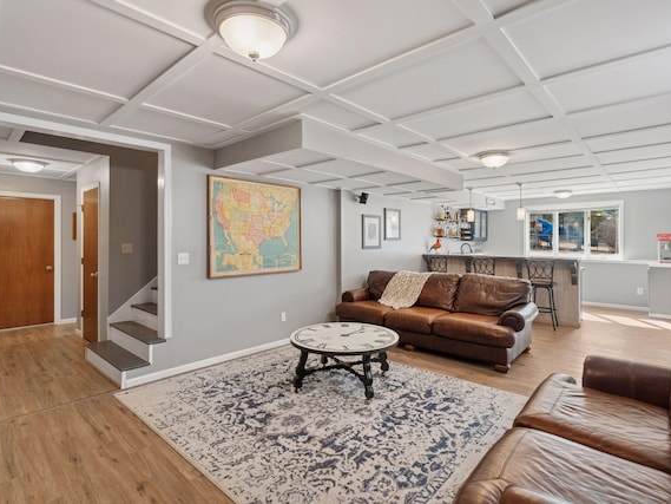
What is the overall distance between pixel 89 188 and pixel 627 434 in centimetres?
614

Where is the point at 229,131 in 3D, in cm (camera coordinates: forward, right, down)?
(335, -98, -112)

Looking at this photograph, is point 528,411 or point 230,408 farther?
point 230,408

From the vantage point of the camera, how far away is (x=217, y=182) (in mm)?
4063

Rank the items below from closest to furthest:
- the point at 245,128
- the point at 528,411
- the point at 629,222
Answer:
the point at 528,411, the point at 245,128, the point at 629,222

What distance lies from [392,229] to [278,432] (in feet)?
14.7

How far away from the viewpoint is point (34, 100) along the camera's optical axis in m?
2.63

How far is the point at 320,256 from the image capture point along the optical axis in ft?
17.2

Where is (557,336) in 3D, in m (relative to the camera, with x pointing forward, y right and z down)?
(5.00, 3.16, 1.21)

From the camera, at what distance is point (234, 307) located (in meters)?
4.26

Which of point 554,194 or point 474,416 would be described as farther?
point 554,194

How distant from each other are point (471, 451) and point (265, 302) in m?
2.95

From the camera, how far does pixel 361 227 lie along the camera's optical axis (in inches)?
229

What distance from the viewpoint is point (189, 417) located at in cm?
282

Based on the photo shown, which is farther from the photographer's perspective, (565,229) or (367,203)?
(565,229)

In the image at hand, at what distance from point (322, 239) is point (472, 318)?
91.0 inches

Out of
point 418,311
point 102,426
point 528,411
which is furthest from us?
point 418,311

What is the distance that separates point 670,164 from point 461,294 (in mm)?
3109

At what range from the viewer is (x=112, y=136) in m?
3.34

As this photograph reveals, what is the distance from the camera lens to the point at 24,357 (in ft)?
14.3

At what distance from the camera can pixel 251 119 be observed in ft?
9.84

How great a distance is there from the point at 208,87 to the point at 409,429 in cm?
274

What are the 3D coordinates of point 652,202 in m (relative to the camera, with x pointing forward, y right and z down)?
(6.70, 6.10, -0.95)
